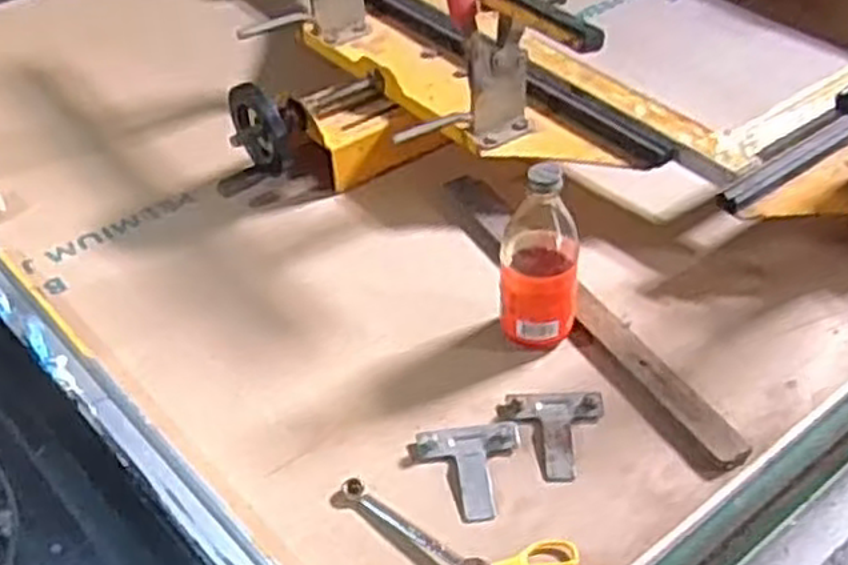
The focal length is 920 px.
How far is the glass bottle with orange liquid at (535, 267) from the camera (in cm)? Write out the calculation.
Opposite edges: (540, 162), (540, 349)
Physical size ≈ 15.8 cm
Size in the image = 349 − 162 = 187 px
Depth = focal length × physical size / size in the image = 920 × 15.8 / 187 = 77.7 cm
